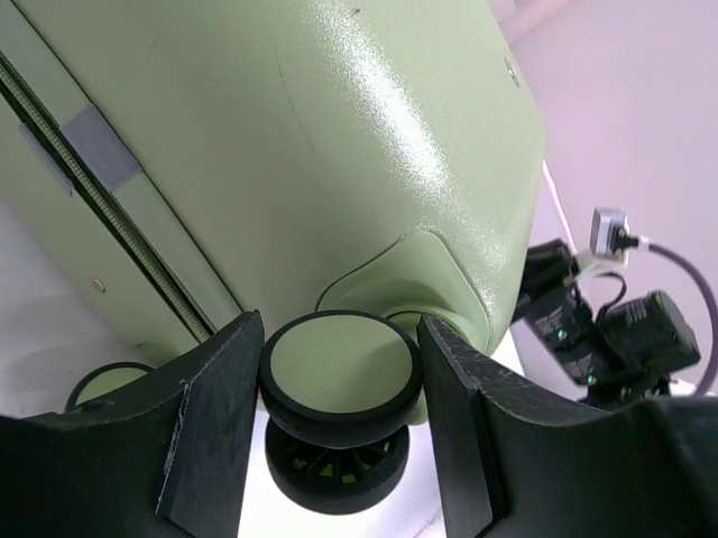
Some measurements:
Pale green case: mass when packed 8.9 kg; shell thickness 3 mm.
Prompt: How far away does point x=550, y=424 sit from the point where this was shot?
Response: 0.05m from the camera.

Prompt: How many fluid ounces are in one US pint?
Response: 16 fluid ounces

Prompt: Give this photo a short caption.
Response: Gripper holding a suitcase wheel

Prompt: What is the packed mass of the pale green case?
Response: 8.9 kg

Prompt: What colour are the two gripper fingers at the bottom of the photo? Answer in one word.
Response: Black

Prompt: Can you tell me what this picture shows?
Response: A two-fingered gripper is closed around a wheel on a pale green hard-shell suitcase with a zip, with dark equipment and a cable off to the right.

